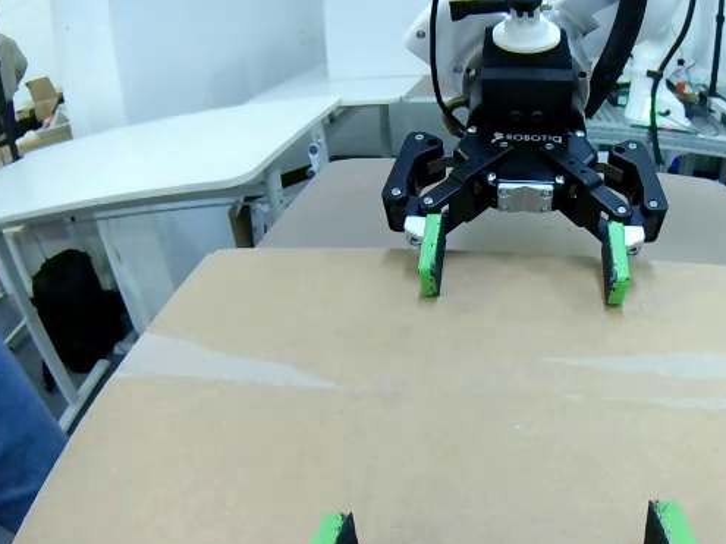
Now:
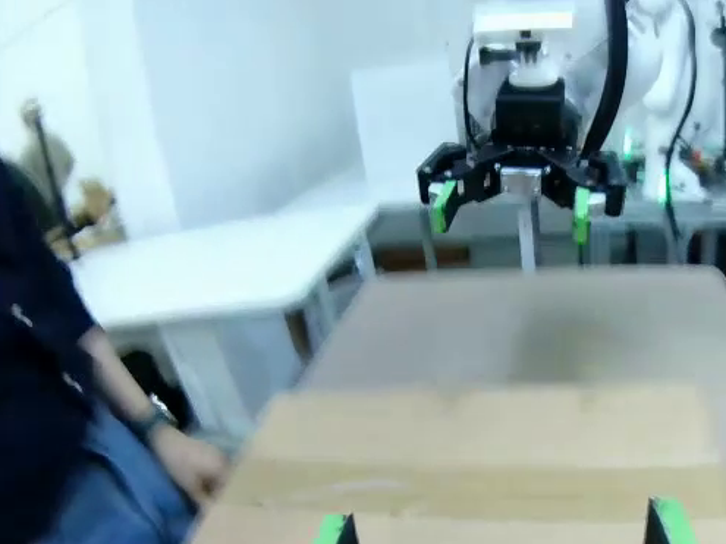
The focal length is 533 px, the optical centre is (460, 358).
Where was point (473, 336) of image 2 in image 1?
hidden
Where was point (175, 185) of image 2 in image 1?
[125, 78]
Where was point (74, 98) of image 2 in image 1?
out of view
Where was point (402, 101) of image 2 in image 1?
[376, 1]
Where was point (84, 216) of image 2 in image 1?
[31, 118]
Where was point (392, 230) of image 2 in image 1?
[350, 142]
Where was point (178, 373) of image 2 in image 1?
[113, 275]
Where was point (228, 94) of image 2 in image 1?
out of view
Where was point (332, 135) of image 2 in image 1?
[295, 40]
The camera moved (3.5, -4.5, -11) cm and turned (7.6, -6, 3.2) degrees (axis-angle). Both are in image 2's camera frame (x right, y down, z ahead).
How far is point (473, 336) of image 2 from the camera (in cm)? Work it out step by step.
Same point in image 1: hidden, so can't triangulate
Estimated depth ≈ 69.1 cm
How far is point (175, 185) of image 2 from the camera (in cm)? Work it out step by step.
Same point in image 1: (125, 78)
Lens distortion: too large to triangulate
Estimated depth ≈ 157.1 cm
